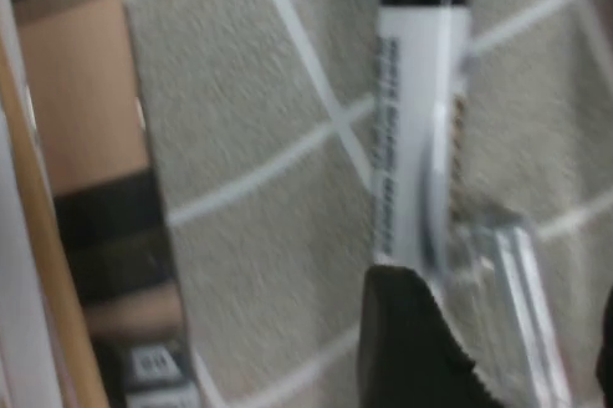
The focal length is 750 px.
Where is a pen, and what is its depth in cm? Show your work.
Position in the image: (424, 14)
Endpoints: (375, 61), (461, 64)
Apparent span = √((461 − 375)² + (64 − 61)²) = 86 px
Actual span ≈ 1.4 cm
Depth = focal length × actual span ÷ apparent span = 750 × 1.4 ÷ 86 = 12.2 cm
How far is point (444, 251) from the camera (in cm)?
13.6
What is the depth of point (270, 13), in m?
0.134
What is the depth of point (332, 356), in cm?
14.8
